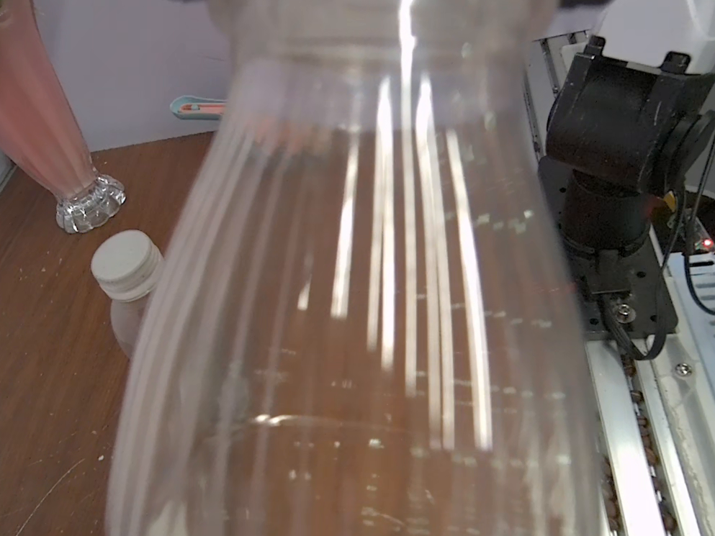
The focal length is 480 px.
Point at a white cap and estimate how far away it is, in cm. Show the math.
Location: (125, 265)
Edges: (102, 288), (154, 244)
Size in the image = sqrt((154 - 102)^2 + (288 - 244)^2) = 68 px
Actual size: about 3.9 cm
Depth = focal length * actual size / size in the image = 480 * 3.9 / 68 = 27.5 cm
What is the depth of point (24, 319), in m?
0.544
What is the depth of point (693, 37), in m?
0.271
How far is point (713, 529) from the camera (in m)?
0.292
